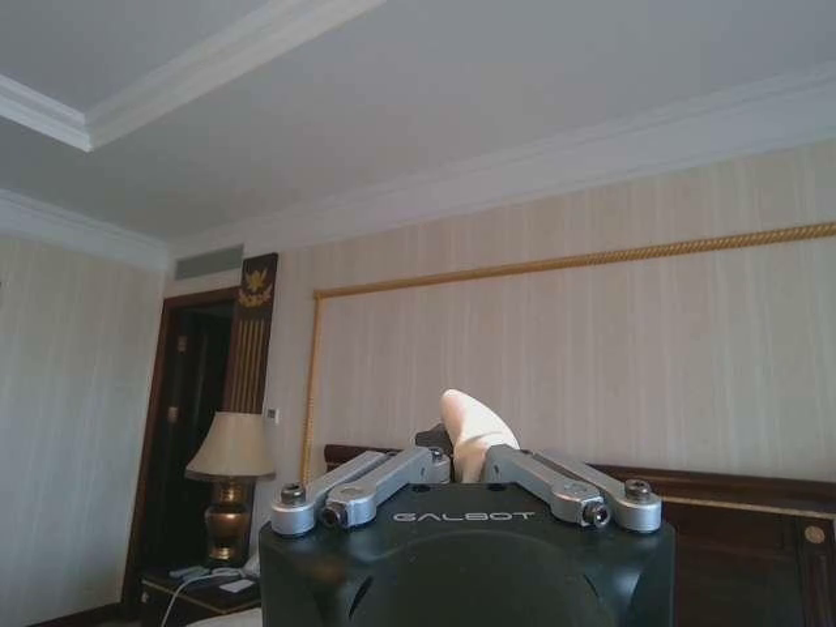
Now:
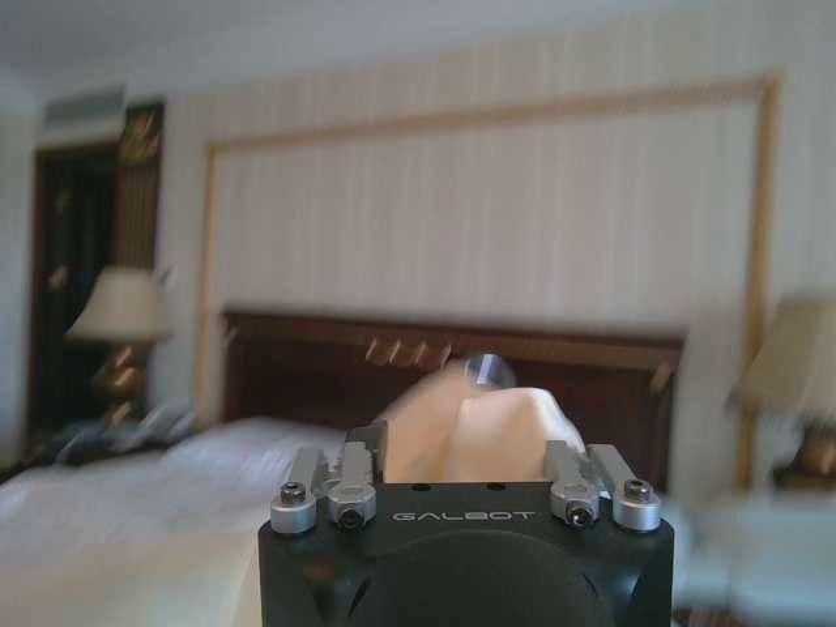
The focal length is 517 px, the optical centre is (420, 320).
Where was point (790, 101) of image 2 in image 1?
out of view
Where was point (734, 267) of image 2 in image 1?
out of view
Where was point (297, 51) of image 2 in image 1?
[397, 208]
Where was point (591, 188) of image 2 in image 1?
[699, 325]
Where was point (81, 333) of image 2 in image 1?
[196, 472]
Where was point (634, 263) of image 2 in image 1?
[758, 402]
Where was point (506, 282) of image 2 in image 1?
[616, 422]
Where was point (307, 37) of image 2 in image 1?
[406, 196]
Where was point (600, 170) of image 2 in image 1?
[706, 307]
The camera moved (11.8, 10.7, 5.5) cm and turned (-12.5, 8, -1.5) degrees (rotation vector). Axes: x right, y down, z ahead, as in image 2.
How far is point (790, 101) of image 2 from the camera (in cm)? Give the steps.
In image 1: out of view, so can't triangulate
Estimated depth ≈ 157.0 cm
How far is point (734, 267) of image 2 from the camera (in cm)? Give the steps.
In image 1: out of view, so can't triangulate
Estimated depth ≈ 162.2 cm
